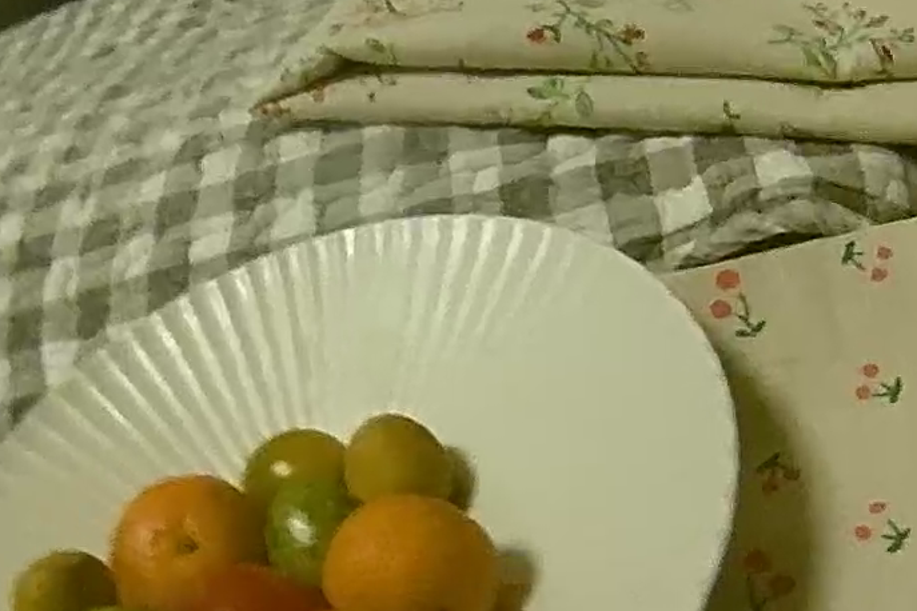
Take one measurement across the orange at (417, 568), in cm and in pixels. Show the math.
Actual size ~ 3.5 cm
Edge pixels: (341, 528), (493, 609)
Size in the image = sqrt((493 - 341)**2 + (609 - 528)**2) = 172 px
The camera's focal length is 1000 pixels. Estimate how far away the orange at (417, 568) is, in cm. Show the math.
Depth = focal length * actual size / size in the image = 1000 * 3.5 / 172 = 20.3 cm
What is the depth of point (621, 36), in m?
0.275
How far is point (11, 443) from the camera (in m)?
0.293
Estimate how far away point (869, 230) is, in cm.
22.8
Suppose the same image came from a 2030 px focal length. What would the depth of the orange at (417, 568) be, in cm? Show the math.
Depth = focal length * actual size / size in the image = 2030 * 3.5 / 172 = 41.3 cm
